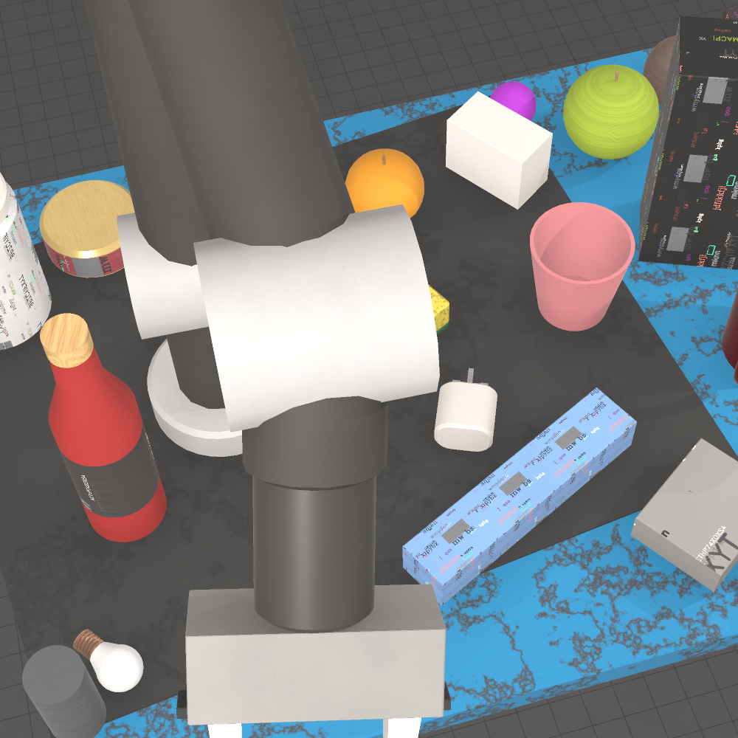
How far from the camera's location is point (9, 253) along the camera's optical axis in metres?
1.062

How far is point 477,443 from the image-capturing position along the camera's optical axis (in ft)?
3.498

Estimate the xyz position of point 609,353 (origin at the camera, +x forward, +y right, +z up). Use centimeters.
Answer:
(112.6, 19.4, 1.2)

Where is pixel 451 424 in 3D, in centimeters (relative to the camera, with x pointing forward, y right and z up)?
(105.1, 6.2, -4.2)

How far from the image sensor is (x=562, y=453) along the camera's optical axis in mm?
1035

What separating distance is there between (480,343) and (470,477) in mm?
124

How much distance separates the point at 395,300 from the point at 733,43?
532 millimetres

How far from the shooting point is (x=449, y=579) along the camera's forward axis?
98.2 cm

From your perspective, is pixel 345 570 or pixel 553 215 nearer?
pixel 345 570

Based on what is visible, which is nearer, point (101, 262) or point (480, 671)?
point (480, 671)

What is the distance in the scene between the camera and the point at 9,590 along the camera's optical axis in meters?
1.025

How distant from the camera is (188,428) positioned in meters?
1.058

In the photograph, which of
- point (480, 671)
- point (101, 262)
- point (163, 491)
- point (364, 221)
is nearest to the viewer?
point (364, 221)

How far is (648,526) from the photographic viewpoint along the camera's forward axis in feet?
3.309

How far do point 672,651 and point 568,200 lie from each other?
416 millimetres

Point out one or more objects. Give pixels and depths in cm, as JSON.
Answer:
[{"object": "box", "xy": [498, 150], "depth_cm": 117.0}]

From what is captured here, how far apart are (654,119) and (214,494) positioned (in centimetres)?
49.7

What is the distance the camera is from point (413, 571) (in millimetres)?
1012
